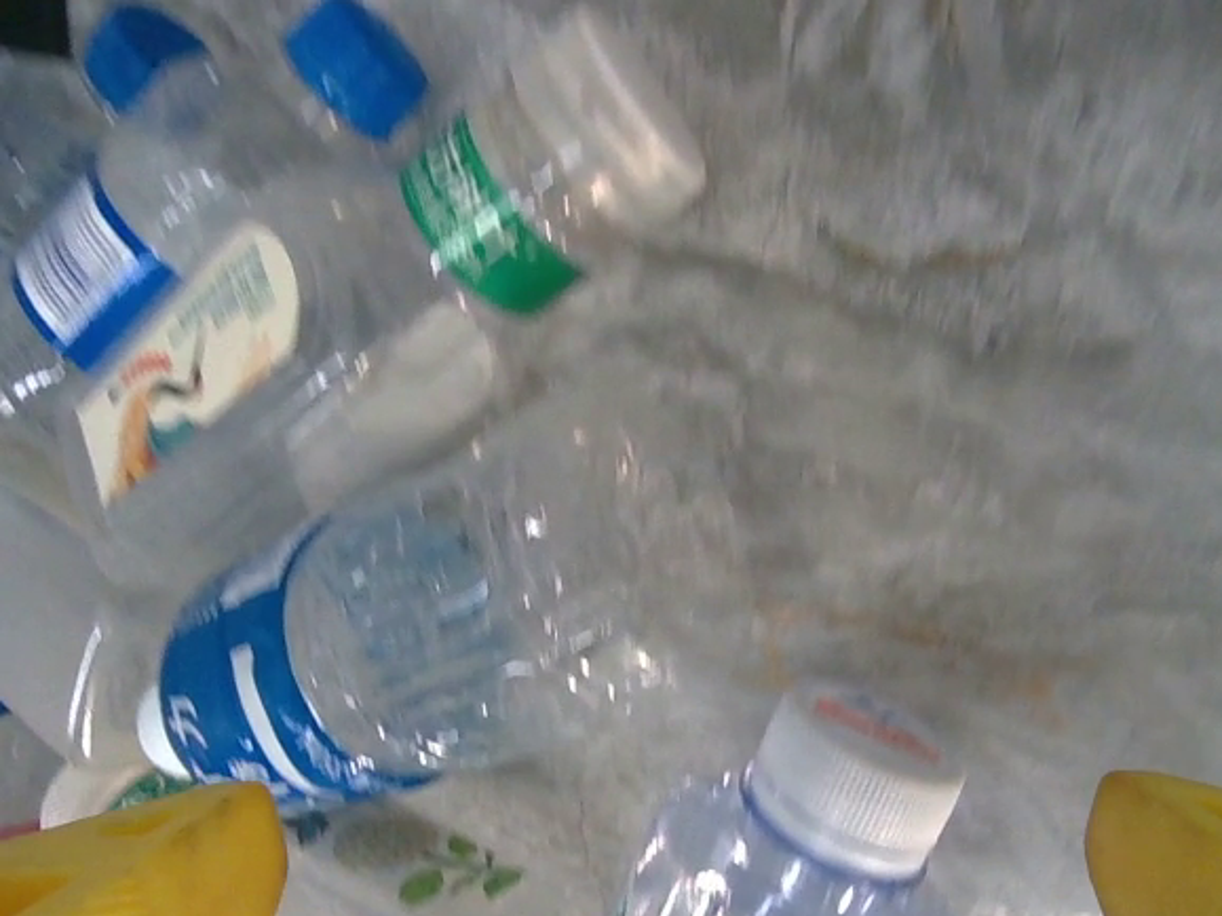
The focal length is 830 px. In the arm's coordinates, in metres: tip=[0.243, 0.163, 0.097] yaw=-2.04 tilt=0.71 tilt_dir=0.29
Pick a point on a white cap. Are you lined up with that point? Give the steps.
White cap: at (855, 781)
Where the gripper would land if it went straight down: (819, 743)
Gap right in the picture ≈ 0.006 m
Gap up in the picture ≈ -0.005 m
Picture right, in the arm's axes = (cos(yaw), sin(yaw)) = (cos(-2.04), sin(-2.04)) = (-0.452, -0.892)
Picture up, in the arm's axes = (-sin(yaw), cos(yaw)) = (0.892, -0.452)
Move = gap right * picture right + gap up * picture up = 0.006 * (-0.452, -0.892) + (-0.005) * (0.892, -0.452) = (-0.007, -0.003) m
Target = tip + move = (0.243, 0.163) + (-0.007, -0.003) = (0.236, 0.160) m
Length of the move = sqrt((-0.007)^2 + (-0.003)^2) = 0.008 m
Lined up (within 0.02 m)? 0.008 < 0.02, so yes
